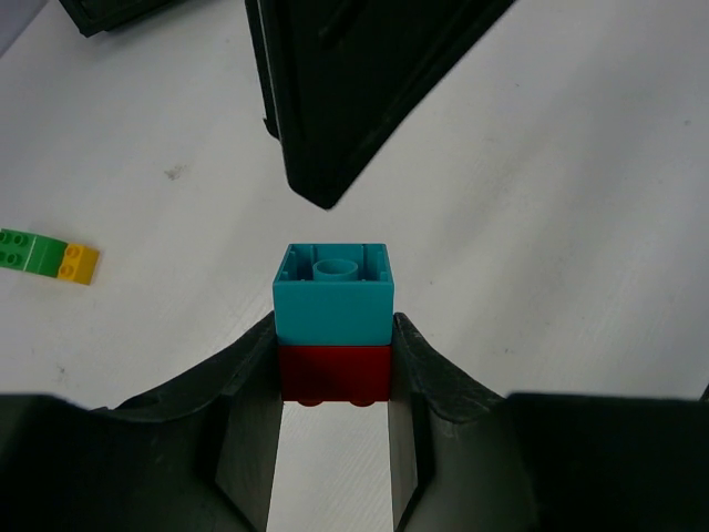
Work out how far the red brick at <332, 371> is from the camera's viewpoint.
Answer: It's 12.2 centimetres away.
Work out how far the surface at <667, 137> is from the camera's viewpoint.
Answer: It's 33.0 centimetres away.
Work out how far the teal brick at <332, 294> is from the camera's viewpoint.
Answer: It's 11.2 centimetres away.
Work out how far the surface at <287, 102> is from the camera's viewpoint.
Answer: It's 9.1 centimetres away.
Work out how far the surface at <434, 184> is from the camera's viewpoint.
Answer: It's 34.8 centimetres away.
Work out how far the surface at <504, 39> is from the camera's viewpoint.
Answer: It's 36.9 centimetres away.
